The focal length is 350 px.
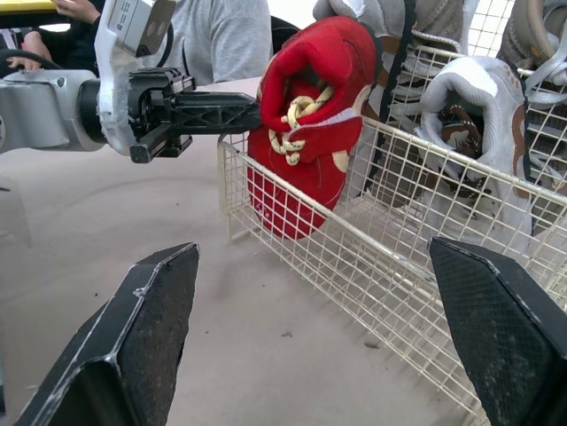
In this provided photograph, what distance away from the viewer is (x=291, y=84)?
22.0 centimetres

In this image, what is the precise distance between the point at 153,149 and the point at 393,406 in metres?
0.23

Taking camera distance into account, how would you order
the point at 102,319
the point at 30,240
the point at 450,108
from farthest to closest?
1. the point at 30,240
2. the point at 450,108
3. the point at 102,319

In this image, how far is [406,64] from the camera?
0.883 feet

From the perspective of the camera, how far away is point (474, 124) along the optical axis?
207mm

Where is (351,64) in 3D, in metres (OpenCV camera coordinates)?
(0.039, -0.085, 0.197)

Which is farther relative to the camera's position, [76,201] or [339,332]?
[76,201]

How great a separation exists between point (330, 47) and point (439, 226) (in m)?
0.15

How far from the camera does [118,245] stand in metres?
0.33

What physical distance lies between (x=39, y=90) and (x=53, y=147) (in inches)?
1.64

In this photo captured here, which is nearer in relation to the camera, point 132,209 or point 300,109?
point 300,109

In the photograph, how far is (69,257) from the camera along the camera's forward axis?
1.029ft

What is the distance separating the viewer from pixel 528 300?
0.07 m

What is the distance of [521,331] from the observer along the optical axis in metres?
0.06

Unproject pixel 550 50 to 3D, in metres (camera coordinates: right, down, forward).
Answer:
(0.161, -0.098, 0.205)

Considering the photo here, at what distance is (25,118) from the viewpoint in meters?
0.25

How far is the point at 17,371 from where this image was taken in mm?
230

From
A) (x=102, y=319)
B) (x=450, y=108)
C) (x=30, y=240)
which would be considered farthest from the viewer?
(x=30, y=240)

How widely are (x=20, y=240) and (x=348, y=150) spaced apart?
317 mm

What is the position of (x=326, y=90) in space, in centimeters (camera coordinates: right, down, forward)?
(2.7, -7.6, 21.2)

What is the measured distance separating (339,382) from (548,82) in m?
0.24

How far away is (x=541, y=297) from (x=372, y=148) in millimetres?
226
